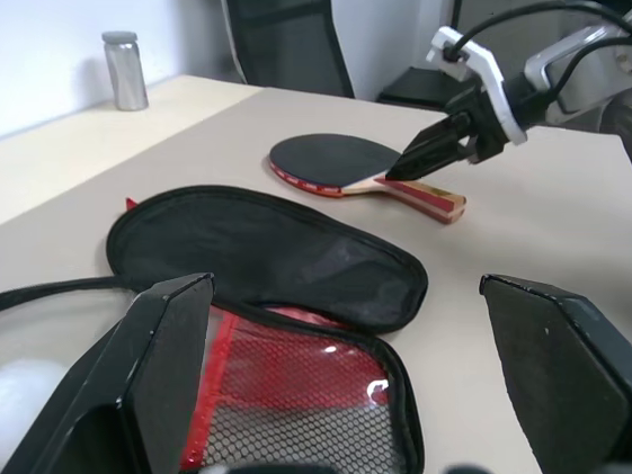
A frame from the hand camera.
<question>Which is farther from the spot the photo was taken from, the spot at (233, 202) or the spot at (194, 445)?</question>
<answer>spot at (233, 202)</answer>
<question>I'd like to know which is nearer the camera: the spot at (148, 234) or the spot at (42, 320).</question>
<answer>spot at (42, 320)</answer>
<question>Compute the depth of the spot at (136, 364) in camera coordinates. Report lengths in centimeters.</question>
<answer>6.2</answer>
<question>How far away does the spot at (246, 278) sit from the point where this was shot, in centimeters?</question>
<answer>33.3</answer>
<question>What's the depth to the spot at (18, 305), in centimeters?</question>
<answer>30.4</answer>
